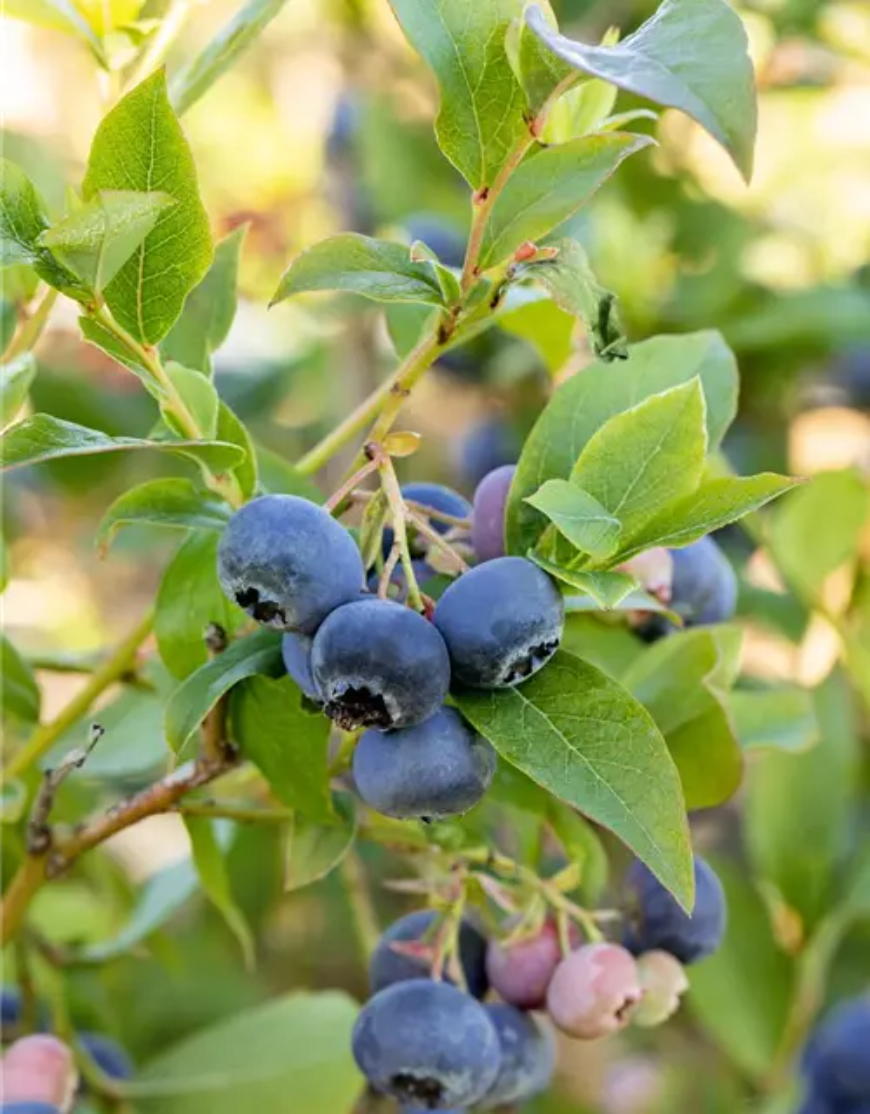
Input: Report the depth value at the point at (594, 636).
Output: The camera is separated from the point at (594, 636) by 28.1 cm.
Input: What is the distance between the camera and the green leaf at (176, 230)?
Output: From the viewpoint of this photo, the green leaf at (176, 230) is 22.4 cm away.
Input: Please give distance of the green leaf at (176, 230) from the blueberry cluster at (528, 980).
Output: Measured in 3D, the distance from the green leaf at (176, 230) to the blueberry cluster at (528, 980) is 9.7 cm.
